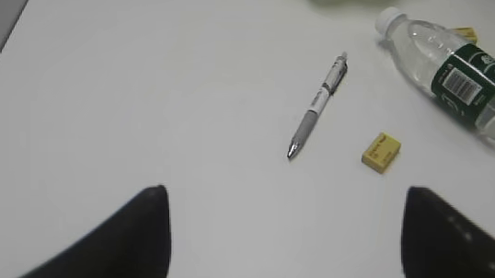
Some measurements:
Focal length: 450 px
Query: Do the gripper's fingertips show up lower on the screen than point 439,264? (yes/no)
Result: No.
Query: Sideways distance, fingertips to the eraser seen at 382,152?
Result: 9.2 cm right.
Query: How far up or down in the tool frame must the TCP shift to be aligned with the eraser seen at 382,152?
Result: 11.7 cm down.
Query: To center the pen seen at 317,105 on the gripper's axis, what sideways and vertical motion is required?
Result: 3.8 cm right / 9.3 cm down.
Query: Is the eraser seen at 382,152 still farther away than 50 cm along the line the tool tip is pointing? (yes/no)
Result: No.
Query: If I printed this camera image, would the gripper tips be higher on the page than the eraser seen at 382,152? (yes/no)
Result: No.
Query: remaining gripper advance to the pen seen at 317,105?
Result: 30.8 cm.
